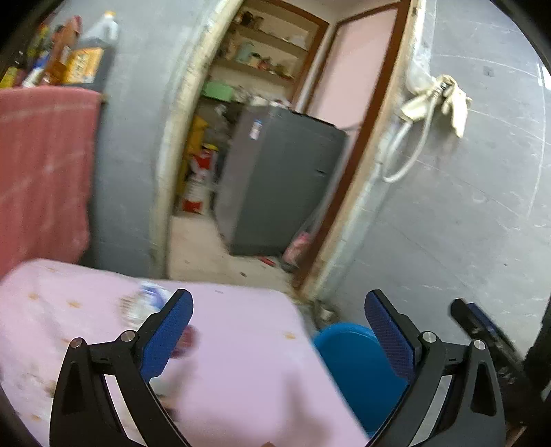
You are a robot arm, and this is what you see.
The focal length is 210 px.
At what distance from the camera does the point at 269,232 appear in mm? 1215 mm
Compute the depth of the point at 212,205 in camera coordinates. Use mm. 1553 mm
Where along the depth axis is the point at 182,89, counting from the camera in mm? 425 mm
Let me know the depth of the point at 432,266. Use mm. 594 mm
Out of the point at 280,412 and the point at 234,122, which is closer in? the point at 280,412
What is the depth value of the point at 325,133 in mm? 1019 mm
